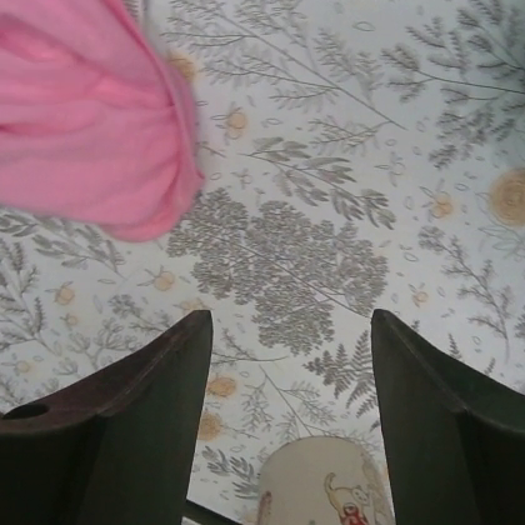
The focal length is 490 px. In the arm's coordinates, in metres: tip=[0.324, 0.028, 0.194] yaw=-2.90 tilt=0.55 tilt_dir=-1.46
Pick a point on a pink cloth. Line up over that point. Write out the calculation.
Pink cloth: pixel (38, 105)
Where the gripper would land: (272, 199)
Error right in the picture ≈ -0.130 m
Error up in the picture ≈ 0.060 m
Picture right, in the arm's axes = (cos(yaw), sin(yaw)) = (cos(-2.90), sin(-2.90)) = (-0.971, -0.239)
Picture up, in the arm's axes = (-sin(yaw), cos(yaw)) = (0.239, -0.971)
Move = error right × picture right + error up × picture up = -0.130 × (-0.971, -0.239) + 0.060 × (0.239, -0.971) = (0.141, -0.027) m
Target = tip + move = (0.324, 0.028) + (0.141, -0.027) = (0.465, 0.001) m
Length of the move = √(0.141² + (-0.027)²) = 0.144 m
Lined up before moving (within 0.02 m)? 0.144 ≥ 0.02, so no
